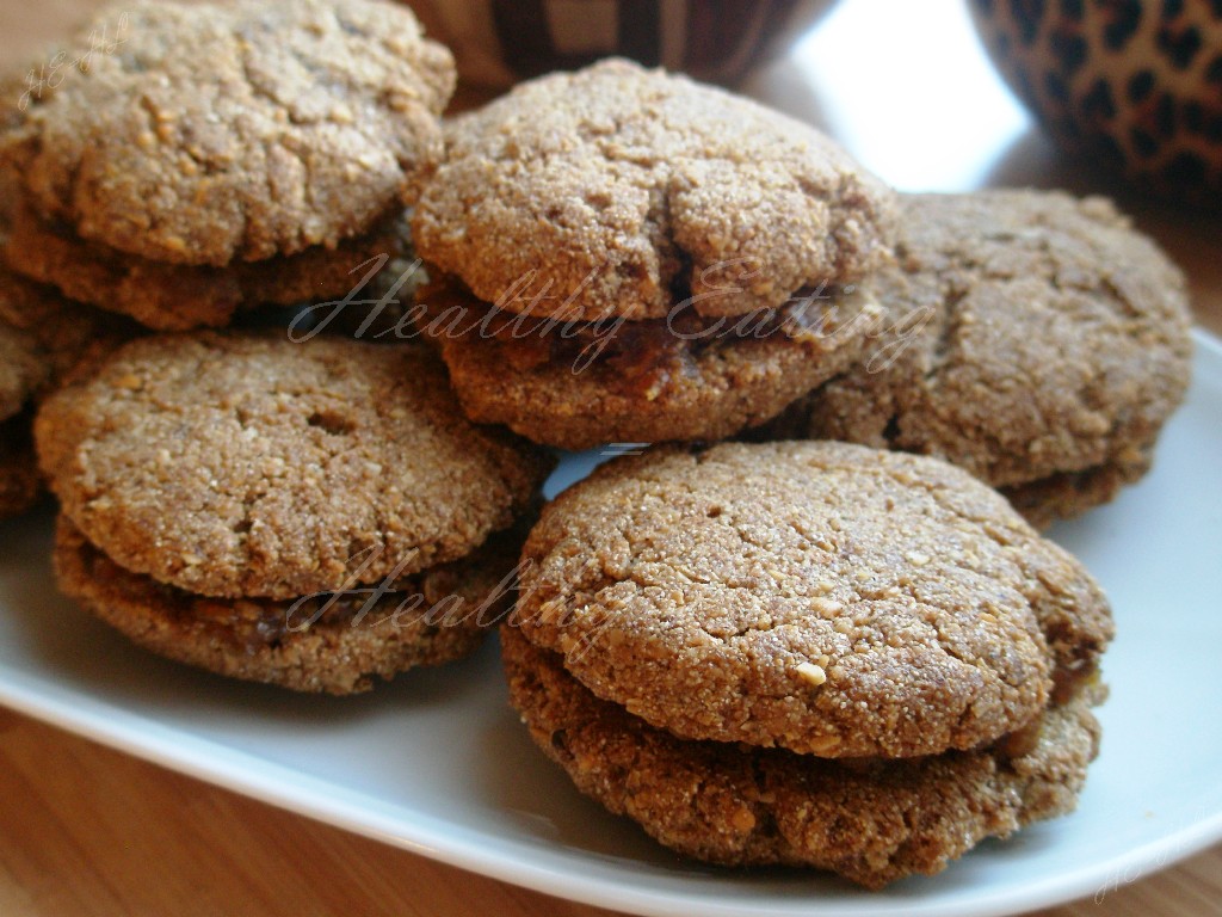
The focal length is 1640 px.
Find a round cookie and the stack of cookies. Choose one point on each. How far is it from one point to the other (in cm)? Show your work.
Round cookie: pixel (800, 788), depth ~ 16.4 cm
Stack of cookies: pixel (806, 653), depth ~ 16.1 cm
Difference in the image plane ~ 1.4 cm
Depth difference = 16.4 - 16.1 = 0.3 cm
Distance = sqrt(difference in the image plane**2 + depth difference**2) = sqrt(1.4**2 + 0.3**2) = 1.4 cm
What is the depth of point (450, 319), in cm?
18.9
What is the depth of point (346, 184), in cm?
19.6
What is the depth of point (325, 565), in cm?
17.7
